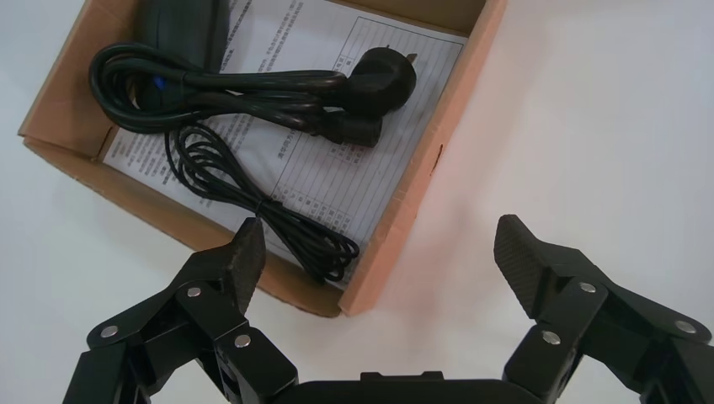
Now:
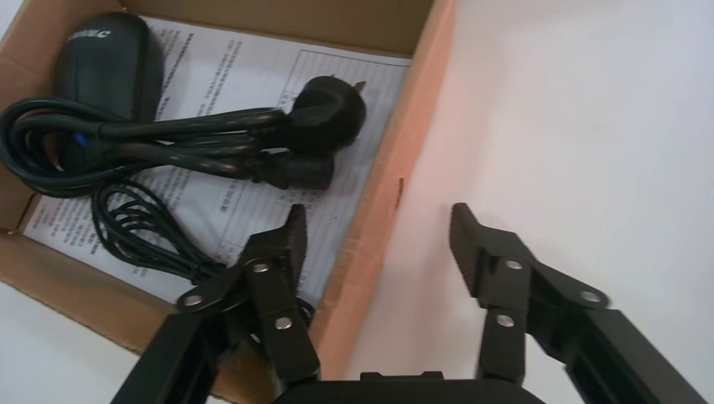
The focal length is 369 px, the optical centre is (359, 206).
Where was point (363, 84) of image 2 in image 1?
[414, 56]
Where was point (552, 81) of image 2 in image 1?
[583, 69]
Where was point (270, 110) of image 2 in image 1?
[335, 75]
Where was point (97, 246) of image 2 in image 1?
[168, 177]
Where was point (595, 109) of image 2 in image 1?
[616, 99]
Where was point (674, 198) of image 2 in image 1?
[669, 182]
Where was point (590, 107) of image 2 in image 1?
[612, 96]
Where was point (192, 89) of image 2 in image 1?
[255, 44]
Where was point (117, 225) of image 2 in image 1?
[192, 160]
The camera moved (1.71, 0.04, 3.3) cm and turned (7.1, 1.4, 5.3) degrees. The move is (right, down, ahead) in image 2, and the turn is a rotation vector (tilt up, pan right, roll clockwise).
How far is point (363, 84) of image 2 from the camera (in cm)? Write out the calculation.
Match in image 1: (414, 56)
Lens distortion: small
With the camera's turn undone = (414, 56) rotated by (-7.1, -1.4, -5.3) degrees = (391, 103)
Shift in x = 391 - 363 = 28 px
Pixels from centre = 391 - 359 = 32 px
Depth = (focal length × move right - pixels from centre × move ahead) / shift = (369 × 1.71 - 32 × 3.3) / 28 = (630.99 - 105.6) / 28 = 525.39 / 28 = 18.8 cm
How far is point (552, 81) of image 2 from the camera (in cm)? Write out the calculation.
Match in image 1: (583, 69)
Lens distortion: small
With the camera's turn undone = (583, 69) rotated by (-7.1, -1.4, -5.3) degrees = (552, 102)
Shift in y = 102 - 81 = 21 px
Pixels from centre = 102 - 206 = -104 px
Depth = (focal length × move down - pixels from centre × move ahead) / shift = (369 × 0.04 - (-104) × 3.3) / 21 = (14.76 - (-343.2)) / 21 = 357.96 / 21 = 17.0 cm
